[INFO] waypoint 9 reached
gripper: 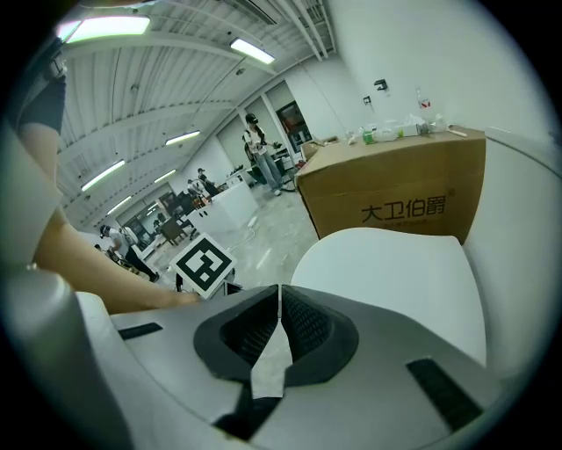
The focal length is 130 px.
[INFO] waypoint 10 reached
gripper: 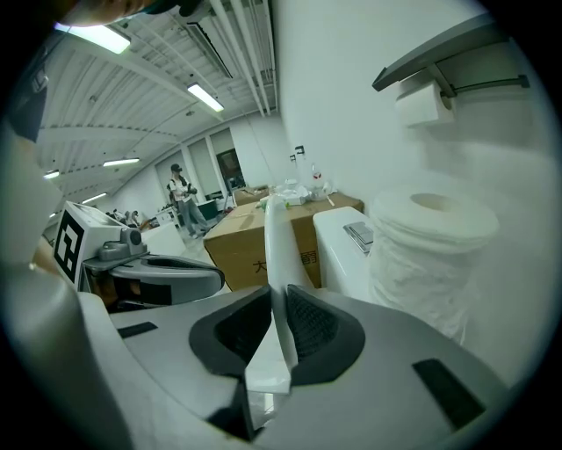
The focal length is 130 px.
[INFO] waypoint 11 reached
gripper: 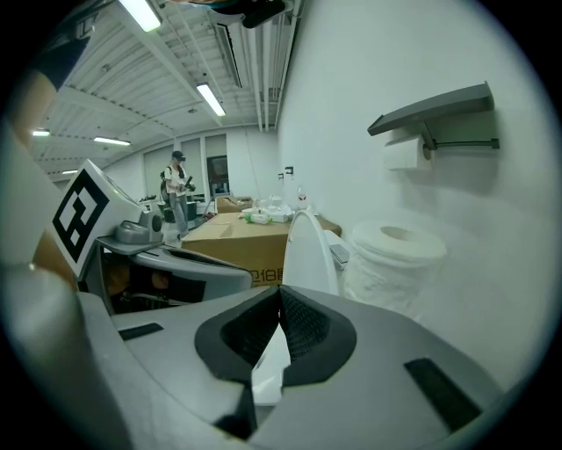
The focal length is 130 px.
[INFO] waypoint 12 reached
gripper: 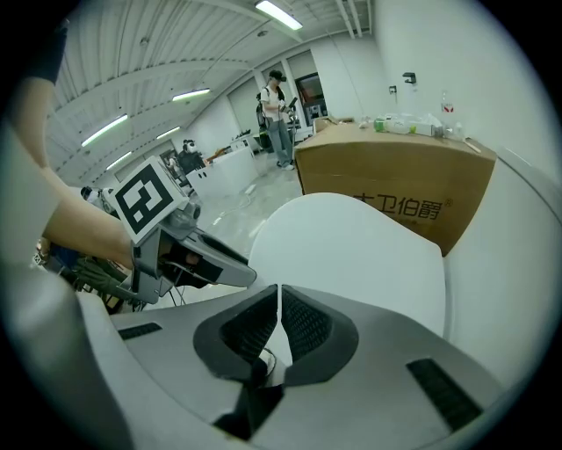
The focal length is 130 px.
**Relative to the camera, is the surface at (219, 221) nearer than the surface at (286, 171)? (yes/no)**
yes

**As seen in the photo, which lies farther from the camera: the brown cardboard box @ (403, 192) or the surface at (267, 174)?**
The surface at (267, 174) is further.

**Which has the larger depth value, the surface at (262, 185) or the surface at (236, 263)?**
The surface at (262, 185) is farther.

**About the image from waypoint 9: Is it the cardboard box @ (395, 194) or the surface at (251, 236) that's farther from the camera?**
The surface at (251, 236) is further away.

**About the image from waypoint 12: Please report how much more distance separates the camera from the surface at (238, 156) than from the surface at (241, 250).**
The surface at (238, 156) sits 0.94 m further back.

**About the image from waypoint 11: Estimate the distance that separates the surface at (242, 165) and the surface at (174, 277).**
I get 4.04 m.

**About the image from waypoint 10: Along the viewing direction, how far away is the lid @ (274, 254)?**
0.11 m.

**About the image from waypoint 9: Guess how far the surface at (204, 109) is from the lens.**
Depth: 2.44 m.

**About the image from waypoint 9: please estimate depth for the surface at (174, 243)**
Depth: 3.21 m.

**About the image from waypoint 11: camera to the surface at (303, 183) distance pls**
Its depth is about 1.29 m.

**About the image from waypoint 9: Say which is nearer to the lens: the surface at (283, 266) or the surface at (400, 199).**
That's the surface at (400, 199).

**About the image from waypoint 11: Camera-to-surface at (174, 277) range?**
About 0.08 m.

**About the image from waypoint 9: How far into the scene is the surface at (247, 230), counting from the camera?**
Close to 1.86 m.

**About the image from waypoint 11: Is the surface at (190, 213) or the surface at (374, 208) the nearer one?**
The surface at (374, 208) is nearer.

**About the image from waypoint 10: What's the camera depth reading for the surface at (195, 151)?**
Around 3.57 m.

